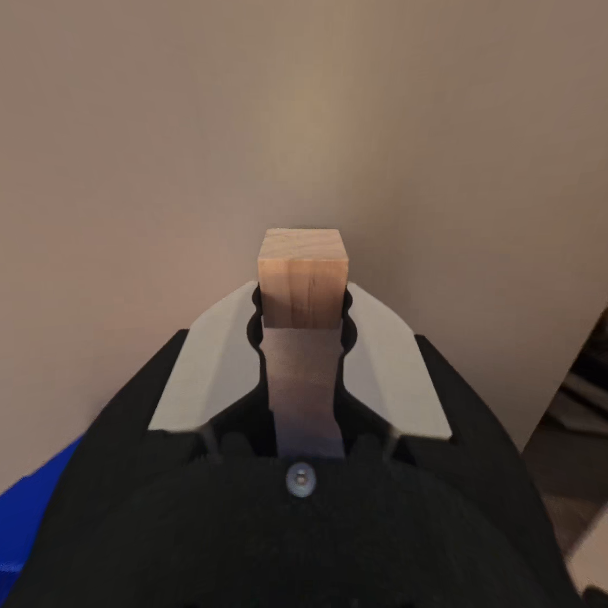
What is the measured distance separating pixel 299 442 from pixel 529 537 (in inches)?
8.61

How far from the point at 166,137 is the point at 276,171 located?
0.247 feet

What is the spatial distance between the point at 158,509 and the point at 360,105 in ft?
0.696

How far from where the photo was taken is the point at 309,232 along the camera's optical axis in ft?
0.441

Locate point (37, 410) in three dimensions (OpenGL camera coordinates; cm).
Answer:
(-23.8, -9.5, -22.8)

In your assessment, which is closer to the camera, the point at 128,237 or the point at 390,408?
the point at 390,408

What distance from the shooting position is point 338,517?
0.044 m

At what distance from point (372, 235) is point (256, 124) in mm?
108

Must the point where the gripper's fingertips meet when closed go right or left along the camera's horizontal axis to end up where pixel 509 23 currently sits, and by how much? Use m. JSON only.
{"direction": "right", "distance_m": 0.124}

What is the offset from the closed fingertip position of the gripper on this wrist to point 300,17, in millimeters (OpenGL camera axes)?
(-1, 160, -7)

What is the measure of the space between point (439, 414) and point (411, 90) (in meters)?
0.193

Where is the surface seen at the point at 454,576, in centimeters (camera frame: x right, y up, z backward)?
(2.3, -4.1, -3.9)

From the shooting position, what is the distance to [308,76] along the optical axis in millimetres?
160

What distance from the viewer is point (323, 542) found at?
41mm

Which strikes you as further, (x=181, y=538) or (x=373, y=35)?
(x=373, y=35)

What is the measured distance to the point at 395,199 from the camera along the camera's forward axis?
18.2 centimetres

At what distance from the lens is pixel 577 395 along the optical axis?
1.055ft

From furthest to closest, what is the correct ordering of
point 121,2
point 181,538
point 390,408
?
point 121,2 → point 390,408 → point 181,538

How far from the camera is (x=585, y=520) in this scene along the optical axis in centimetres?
131.1

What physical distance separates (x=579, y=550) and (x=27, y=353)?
2021 mm

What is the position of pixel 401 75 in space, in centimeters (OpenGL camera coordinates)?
(6.1, 14.3, -16.0)

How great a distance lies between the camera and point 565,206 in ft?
0.601

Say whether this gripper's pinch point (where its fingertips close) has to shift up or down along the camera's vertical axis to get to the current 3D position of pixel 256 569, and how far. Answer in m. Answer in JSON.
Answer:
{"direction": "down", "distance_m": 0.050}

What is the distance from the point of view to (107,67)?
15.7 cm

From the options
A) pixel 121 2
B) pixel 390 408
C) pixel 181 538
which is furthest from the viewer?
pixel 121 2

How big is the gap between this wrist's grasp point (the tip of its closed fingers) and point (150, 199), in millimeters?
130

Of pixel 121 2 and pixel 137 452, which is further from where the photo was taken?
pixel 121 2
